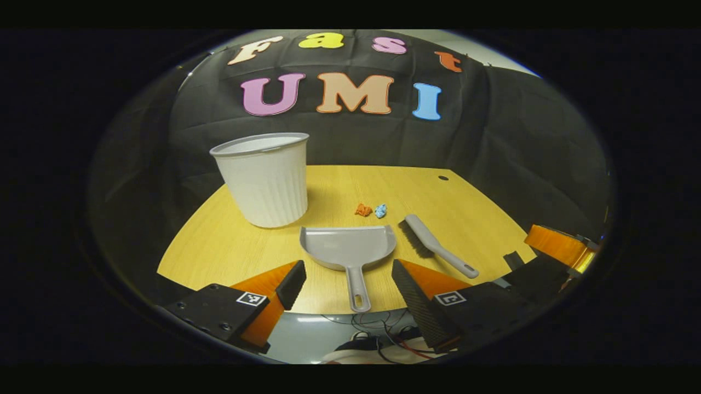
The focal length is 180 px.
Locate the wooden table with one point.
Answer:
(471, 219)

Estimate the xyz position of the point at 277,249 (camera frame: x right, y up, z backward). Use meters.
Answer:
(-0.137, -0.109, -0.295)

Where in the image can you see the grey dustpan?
[349, 247]

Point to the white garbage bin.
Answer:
(266, 177)

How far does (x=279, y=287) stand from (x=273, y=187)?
0.234 metres

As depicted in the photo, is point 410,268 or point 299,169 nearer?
point 410,268

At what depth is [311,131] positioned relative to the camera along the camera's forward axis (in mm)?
637

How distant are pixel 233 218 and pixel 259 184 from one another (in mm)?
189

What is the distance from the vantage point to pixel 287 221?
1.145 ft

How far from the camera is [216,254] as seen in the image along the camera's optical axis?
0.255 metres

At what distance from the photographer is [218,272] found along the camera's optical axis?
0.219 meters

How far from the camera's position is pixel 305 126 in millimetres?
625

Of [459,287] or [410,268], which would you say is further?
[410,268]

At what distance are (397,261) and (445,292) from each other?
0.058m

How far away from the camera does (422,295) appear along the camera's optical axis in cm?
8.1

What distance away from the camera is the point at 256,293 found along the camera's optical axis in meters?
0.076

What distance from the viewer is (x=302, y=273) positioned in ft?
0.428

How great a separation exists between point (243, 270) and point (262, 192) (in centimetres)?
16.4

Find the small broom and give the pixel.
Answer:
(435, 246)

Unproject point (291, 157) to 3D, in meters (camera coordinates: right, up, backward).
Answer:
(-0.101, 0.079, -0.276)

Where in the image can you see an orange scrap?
(362,209)

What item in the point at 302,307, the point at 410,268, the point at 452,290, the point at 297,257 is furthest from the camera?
the point at 297,257
